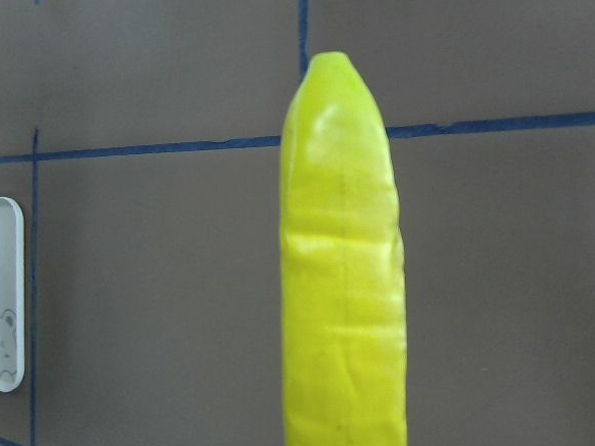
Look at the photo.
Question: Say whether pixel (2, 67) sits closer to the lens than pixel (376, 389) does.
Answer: no

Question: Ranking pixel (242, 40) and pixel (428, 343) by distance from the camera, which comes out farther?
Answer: pixel (242, 40)

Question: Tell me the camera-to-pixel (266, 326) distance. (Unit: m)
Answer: 0.468 m

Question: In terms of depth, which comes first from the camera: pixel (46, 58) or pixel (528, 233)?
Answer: pixel (528, 233)

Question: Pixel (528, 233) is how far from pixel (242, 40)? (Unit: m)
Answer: 0.330 m

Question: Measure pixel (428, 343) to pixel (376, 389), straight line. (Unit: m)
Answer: 0.306 m

